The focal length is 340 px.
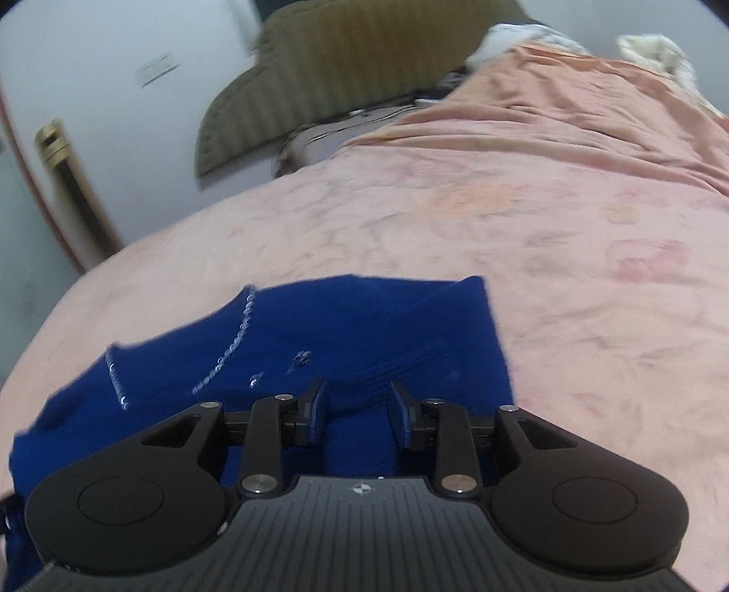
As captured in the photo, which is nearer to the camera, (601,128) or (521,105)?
(601,128)

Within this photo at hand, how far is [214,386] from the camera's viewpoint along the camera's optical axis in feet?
0.719

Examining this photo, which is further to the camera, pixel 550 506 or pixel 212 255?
pixel 212 255

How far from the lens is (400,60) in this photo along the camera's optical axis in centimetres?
118.5

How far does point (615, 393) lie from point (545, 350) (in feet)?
0.160

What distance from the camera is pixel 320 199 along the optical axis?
0.434 m

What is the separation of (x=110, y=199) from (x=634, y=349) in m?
1.632

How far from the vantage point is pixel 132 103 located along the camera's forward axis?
37.49 inches

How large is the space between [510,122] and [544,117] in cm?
7.1

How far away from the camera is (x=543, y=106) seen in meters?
0.445

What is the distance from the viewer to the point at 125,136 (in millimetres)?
1008

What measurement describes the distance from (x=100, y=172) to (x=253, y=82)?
0.745m

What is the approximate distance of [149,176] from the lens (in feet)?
3.728

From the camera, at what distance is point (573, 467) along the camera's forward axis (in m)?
0.055

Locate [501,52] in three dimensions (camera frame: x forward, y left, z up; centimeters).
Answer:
(53.2, -30.8, 55.3)

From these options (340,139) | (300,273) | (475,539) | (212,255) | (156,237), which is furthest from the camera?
(340,139)

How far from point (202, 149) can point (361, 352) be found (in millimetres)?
1317

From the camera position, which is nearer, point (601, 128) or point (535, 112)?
point (601, 128)

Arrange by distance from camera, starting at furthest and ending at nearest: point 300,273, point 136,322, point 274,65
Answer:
point 274,65 → point 136,322 → point 300,273

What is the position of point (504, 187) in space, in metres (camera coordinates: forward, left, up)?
(0.311, -0.148, 0.123)

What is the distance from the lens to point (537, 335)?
17.7cm

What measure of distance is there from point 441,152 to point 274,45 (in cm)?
109.3

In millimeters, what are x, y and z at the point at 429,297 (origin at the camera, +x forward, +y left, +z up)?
(208, -44, 6)
